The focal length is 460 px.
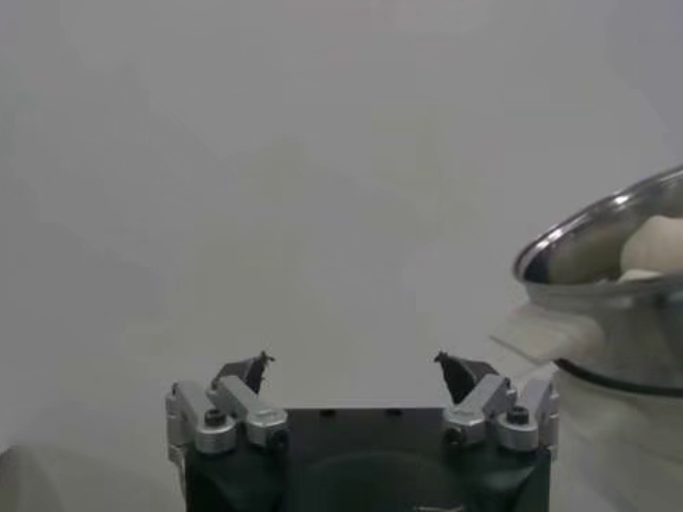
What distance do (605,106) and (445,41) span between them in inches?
9.21

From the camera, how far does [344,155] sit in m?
0.609

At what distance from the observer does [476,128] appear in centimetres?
61.4

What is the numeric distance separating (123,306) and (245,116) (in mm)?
307

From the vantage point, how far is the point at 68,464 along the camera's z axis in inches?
25.08

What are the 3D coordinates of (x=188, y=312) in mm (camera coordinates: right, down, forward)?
(-211, 77, 623)

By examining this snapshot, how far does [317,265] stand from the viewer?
62.6cm

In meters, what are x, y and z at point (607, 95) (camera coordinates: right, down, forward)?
(0.356, -0.215, 0.619)

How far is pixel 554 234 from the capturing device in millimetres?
434

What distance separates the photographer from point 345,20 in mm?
588

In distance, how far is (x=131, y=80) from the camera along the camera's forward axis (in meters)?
0.581

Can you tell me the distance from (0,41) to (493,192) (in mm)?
669

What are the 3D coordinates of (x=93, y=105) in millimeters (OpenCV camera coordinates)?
(-322, -196, 582)

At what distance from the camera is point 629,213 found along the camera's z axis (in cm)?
44.1

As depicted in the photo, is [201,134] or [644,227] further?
[201,134]

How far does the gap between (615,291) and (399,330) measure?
15.66 inches

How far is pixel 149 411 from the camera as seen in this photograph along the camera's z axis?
636mm

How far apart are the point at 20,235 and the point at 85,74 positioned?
23.0 centimetres

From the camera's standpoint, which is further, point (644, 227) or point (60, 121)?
point (60, 121)

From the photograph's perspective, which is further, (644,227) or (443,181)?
(443,181)

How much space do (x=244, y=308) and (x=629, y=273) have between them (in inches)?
17.72
